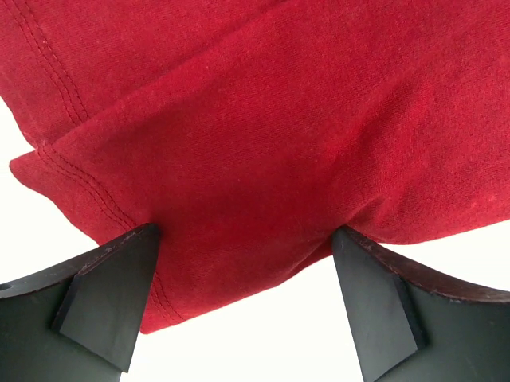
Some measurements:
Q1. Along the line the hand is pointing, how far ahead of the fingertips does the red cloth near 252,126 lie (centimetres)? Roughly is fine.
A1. 2

